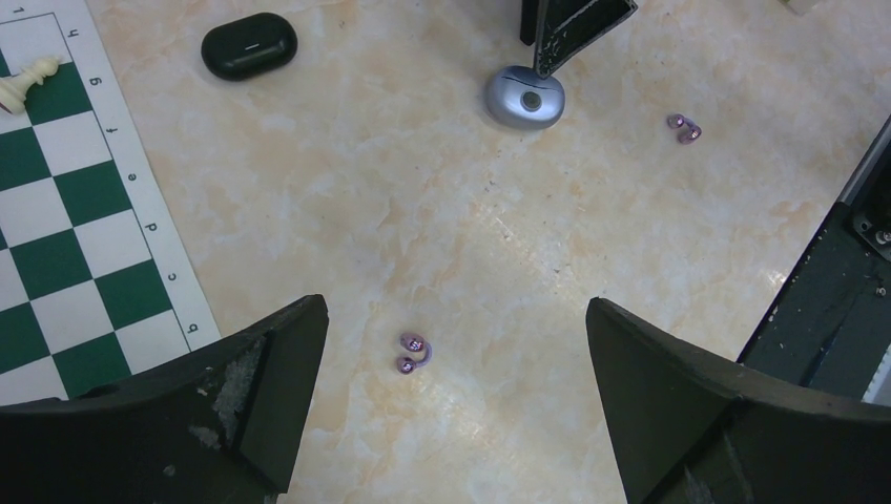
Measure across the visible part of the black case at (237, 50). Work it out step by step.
Actual size ~ 6.6 cm
Opposite edges: (204, 62), (294, 31)
Apparent size = sqrt((294 - 204)**2 + (62 - 31)**2) = 95 px
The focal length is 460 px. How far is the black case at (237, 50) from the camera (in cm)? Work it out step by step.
Distance from the camera = focal length * actual size / apparent size = 460 * 6.6 / 95 = 32.0 cm
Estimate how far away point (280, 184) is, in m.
0.332
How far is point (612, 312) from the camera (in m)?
0.126
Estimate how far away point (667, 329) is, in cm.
38.6
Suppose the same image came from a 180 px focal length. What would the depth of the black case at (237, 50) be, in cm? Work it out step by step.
Distance from the camera = focal length * actual size / apparent size = 180 * 6.6 / 95 = 12.5 cm
